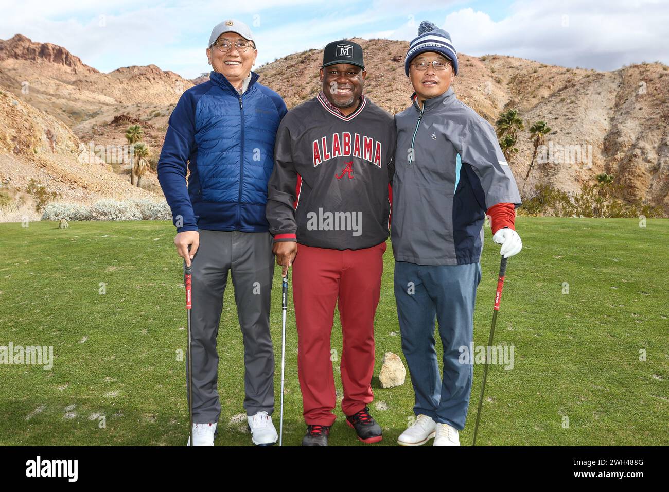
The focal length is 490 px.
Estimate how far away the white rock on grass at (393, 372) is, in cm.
409.8
